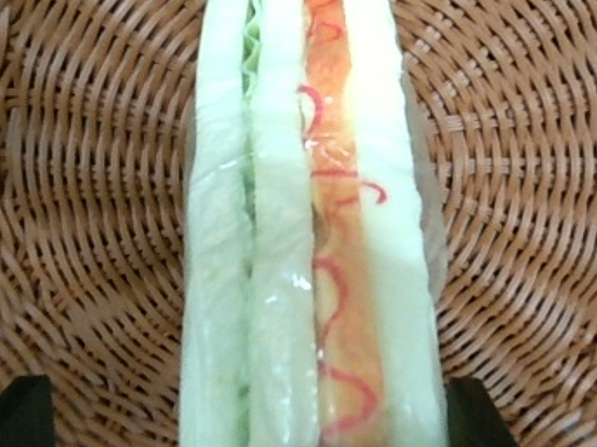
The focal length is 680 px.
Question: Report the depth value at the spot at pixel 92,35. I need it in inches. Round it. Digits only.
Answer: 8

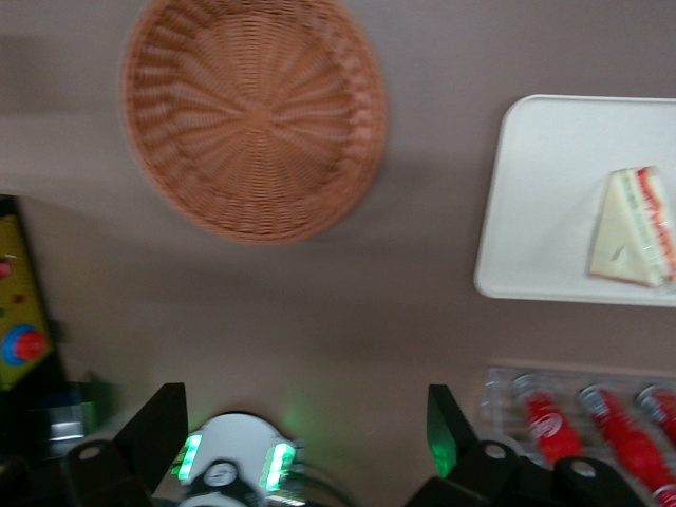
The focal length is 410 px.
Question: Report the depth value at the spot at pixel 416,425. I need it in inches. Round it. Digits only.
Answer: 27

